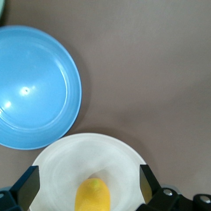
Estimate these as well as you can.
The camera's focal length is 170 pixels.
The camera is separated from the lemon seen at column 93, row 196 by 10 inches.
The range from the camera to pixel column 11, row 60 is 11 inches.
Looking at pixel column 181, row 198 and pixel column 170, row 167, the camera sits closer to pixel column 181, row 198.
